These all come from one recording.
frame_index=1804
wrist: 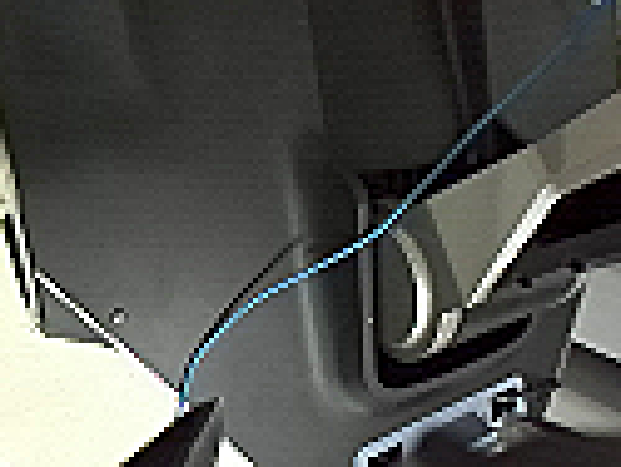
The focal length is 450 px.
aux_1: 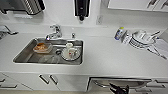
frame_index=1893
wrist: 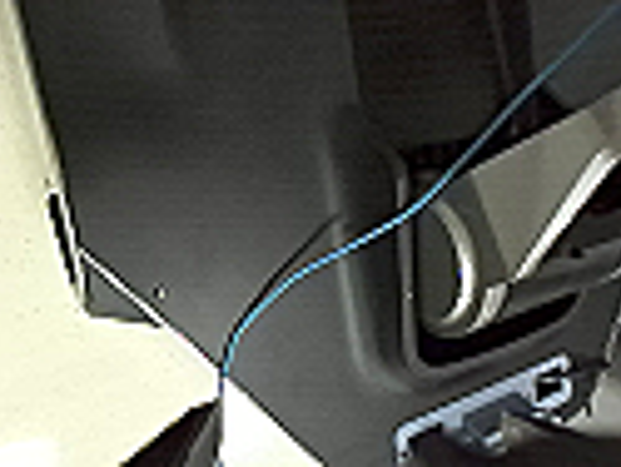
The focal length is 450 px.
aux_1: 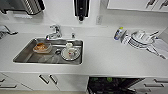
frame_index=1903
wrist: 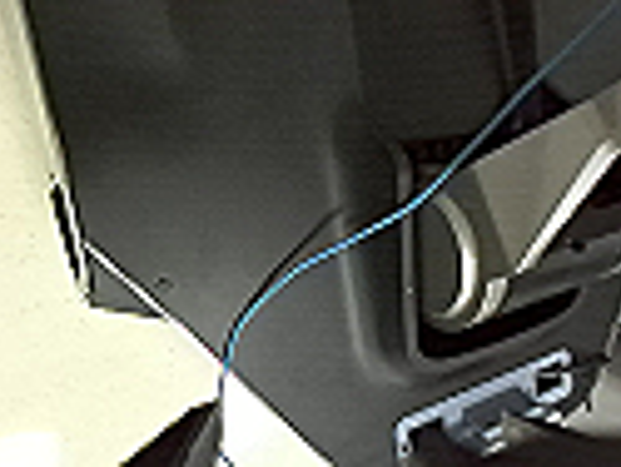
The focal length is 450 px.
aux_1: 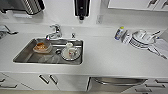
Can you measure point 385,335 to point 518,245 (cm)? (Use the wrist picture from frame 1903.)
Approximately 13.1 cm
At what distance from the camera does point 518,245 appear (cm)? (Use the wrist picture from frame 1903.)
Approximately 28.2 cm
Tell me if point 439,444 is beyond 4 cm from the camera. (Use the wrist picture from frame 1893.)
Yes
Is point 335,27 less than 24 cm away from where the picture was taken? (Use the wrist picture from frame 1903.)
No
